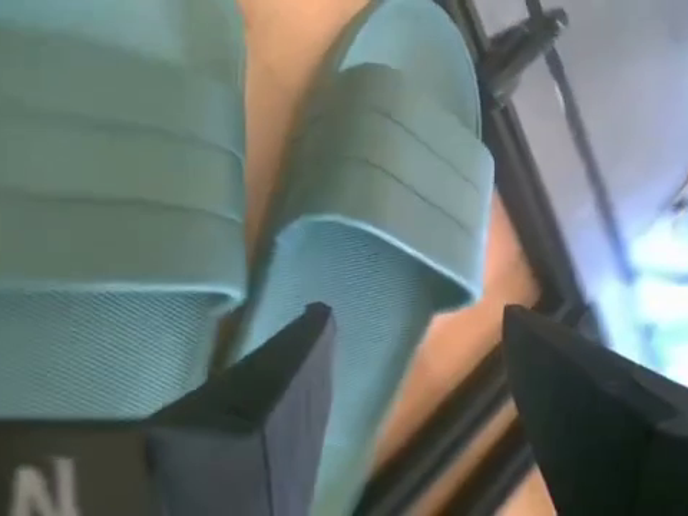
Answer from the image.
Okay, pixel (x=562, y=334) versus pixel (x=327, y=205): which one's closer to the camera?
A) pixel (x=327, y=205) B) pixel (x=562, y=334)
B)
Okay, pixel (x=284, y=349) versus pixel (x=324, y=300): which one's closer to the camera?
A) pixel (x=324, y=300) B) pixel (x=284, y=349)
B)
Okay, pixel (x=576, y=435) versus pixel (x=83, y=62): which one's closer to the camera?
A) pixel (x=83, y=62) B) pixel (x=576, y=435)
B)
the depth at pixel (x=371, y=49)?
A) 5 inches B) 15 inches C) 9 inches D) 26 inches
C)
